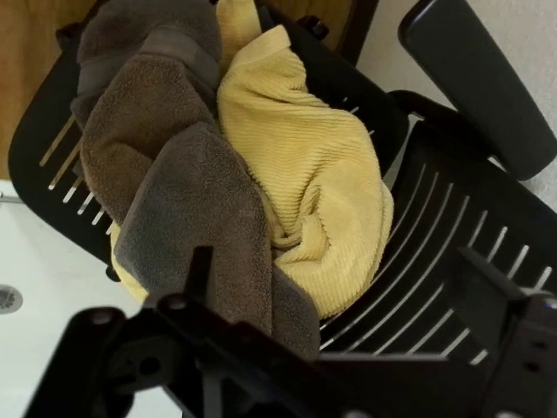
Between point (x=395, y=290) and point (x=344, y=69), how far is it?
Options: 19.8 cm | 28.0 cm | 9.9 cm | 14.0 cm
28.0 cm
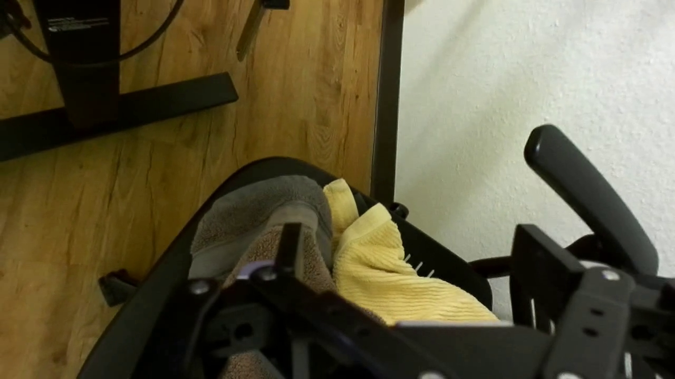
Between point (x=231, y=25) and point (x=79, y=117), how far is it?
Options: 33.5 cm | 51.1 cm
51.1 cm
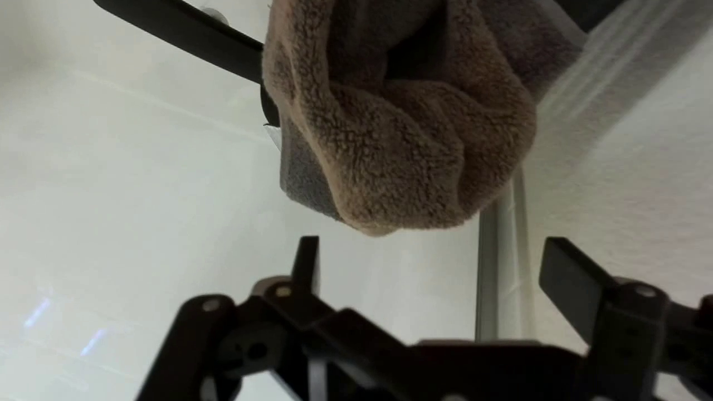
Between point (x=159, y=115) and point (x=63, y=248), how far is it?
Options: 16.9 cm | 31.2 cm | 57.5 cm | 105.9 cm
57.5 cm
